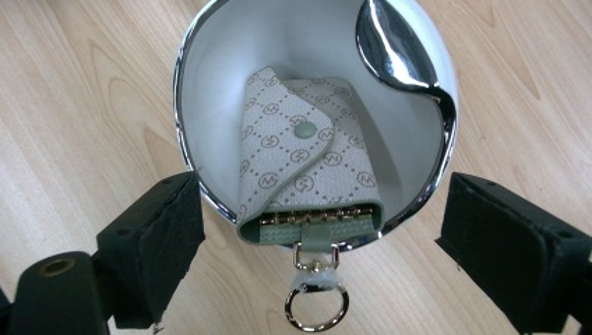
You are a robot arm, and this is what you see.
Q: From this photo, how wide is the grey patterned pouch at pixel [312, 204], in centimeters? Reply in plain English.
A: Measured across, the grey patterned pouch at pixel [312, 204] comes to 6.0 cm.
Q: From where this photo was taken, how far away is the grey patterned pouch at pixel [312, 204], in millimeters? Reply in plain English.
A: In this image, the depth of the grey patterned pouch at pixel [312, 204] is roughly 125 mm.
